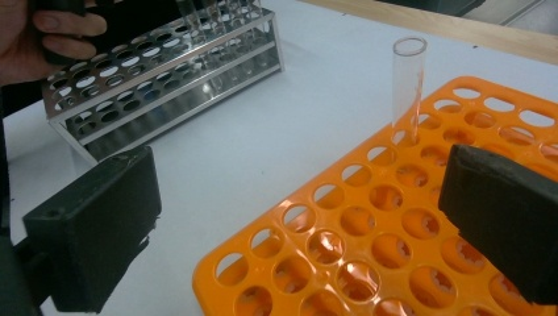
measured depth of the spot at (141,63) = 11.2 in
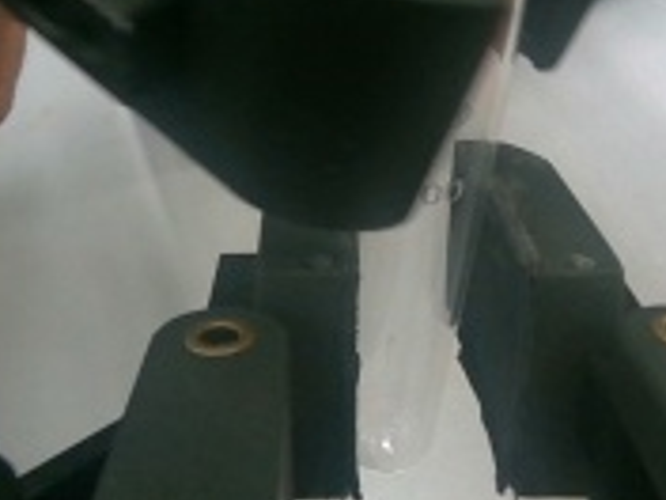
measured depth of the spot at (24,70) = 12.5 in
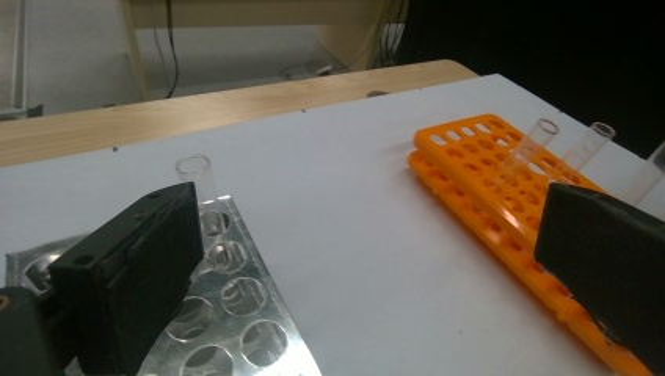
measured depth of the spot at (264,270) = 6.6 in
